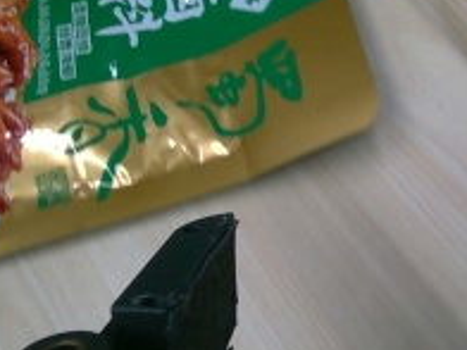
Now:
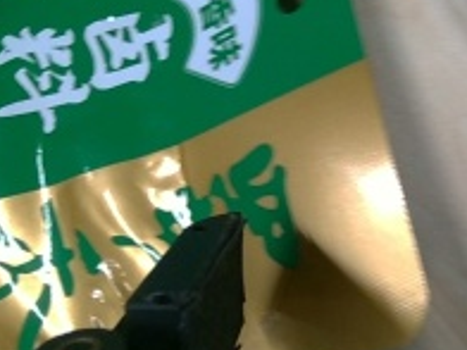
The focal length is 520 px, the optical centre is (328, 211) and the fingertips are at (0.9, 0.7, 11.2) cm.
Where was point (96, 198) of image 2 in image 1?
[164, 83]
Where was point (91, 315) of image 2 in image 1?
[156, 155]
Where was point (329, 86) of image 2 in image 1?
[322, 10]
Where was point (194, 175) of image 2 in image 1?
[233, 63]
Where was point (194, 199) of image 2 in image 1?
[233, 78]
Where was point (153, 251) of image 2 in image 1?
[206, 110]
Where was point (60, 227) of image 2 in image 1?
[138, 100]
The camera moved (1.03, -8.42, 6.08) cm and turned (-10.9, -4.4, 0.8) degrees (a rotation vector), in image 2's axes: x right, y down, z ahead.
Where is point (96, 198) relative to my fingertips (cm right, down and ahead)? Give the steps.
Match in image 1: (164, 83)
Lens distortion: small
Without the rotation = (164, 83) rotated by (10.9, 4.4, -0.8) degrees = (195, -22)
Shift in y = -22 − 198 = -220 px
Pixels from centre = -22 − 211 = -233 px
Depth = (focal length × move down − pixels from centre × move ahead) ÷ shift = (520 × (-8.42) − (-233) × 6.08) ÷ (-220) = (-4378.4 − (-1416.64)) ÷ (-220) = -2961.76 ÷ (-220) = 13.5 cm
Right of the camera = (x − centre x) × depth ÷ focal length = (96 − 328) × 13.5 ÷ 520 = -6.0 cm
Down from the camera = (y − centre y) × depth ÷ focal length = (198 − 211) × 13.5 ÷ 520 = -0.3 cm
From the fingertips = (right, down, depth) − fingertips = (-6.0, -0.3, 13.5) − (0.9, 0.7, 11.2) = (-6.9, -1.0, 2.3) cm
Is that point where the fingertips would close? no
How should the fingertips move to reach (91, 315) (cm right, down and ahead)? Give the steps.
Match in image 1: (156, 155)
Lens distortion: small
Without the rotation = (156, 155) rotated by (10.9, 4.4, -0.8) degrees = (192, 56)
Shift in y = 56 − 315 = -259 px
Pixels from centre = 56 − 211 = -155 px
Depth = (focal length × move down − pixels from centre × move ahead) ÷ shift = (520 × (-8.42) − (-155) × 6.08) ÷ (-259) = (-4378.4 − (-942.4)) ÷ (-259) = -3436 ÷ (-259) = 13.3 cm
Right of the camera = (x − centre x) × depth ÷ focal length = (91 − 328) × 13.3 ÷ 520 = -6.1 cm
Down from the camera = (y − centre y) × depth ÷ focal length = (315 − 211) × 13.3 ÷ 520 = 2.7 cm
From the fingertips = (right, down, depth) − fingertips = (-6.1, 2.7, 13.3) − (0.9, 0.7, 11.2) = (-7.0, 2.0, 2.1) cm
Is that point where the fingertips would close? no
